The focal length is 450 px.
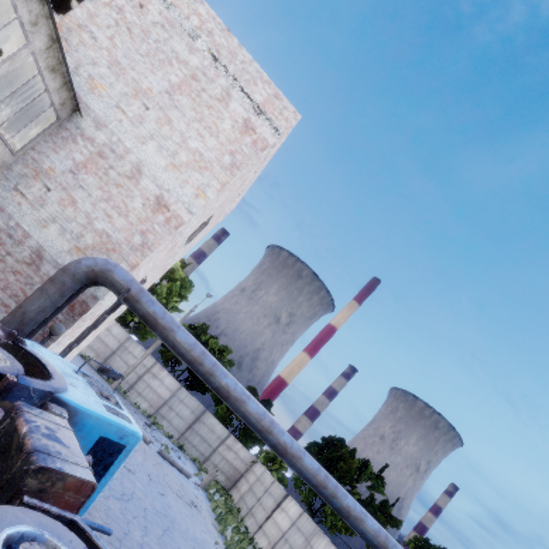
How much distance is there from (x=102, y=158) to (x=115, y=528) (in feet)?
34.7

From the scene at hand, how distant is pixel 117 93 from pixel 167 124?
149cm

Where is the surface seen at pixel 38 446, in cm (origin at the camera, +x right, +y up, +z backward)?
(-257, -188, -465)

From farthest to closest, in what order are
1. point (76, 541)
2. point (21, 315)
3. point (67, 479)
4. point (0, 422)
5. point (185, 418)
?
1. point (185, 418)
2. point (21, 315)
3. point (0, 422)
4. point (67, 479)
5. point (76, 541)

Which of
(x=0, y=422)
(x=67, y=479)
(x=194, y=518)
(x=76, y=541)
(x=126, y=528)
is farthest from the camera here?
(x=194, y=518)

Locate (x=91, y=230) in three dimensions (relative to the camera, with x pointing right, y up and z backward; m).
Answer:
(-4.94, 1.11, -12.19)

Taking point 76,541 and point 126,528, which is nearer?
point 76,541

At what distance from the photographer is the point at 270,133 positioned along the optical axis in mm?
13998

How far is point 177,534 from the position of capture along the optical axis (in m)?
16.6

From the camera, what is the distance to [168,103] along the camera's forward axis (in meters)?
13.2

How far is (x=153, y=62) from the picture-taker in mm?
13258

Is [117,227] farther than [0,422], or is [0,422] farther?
[117,227]

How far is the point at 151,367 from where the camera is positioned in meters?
35.7

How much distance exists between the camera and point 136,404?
3468 cm

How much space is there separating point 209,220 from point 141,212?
631cm

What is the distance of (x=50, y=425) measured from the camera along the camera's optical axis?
5329mm

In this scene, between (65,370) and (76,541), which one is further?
(65,370)

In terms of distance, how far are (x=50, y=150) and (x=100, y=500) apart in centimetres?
1042

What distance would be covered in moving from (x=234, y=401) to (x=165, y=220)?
17.9ft

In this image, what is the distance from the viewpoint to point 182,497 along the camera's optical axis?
22.2 metres

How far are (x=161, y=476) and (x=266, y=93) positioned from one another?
61.8 feet

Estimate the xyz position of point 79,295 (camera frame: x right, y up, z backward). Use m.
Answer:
(-5.19, -0.61, -11.88)

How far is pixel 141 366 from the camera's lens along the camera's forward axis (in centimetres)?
3557
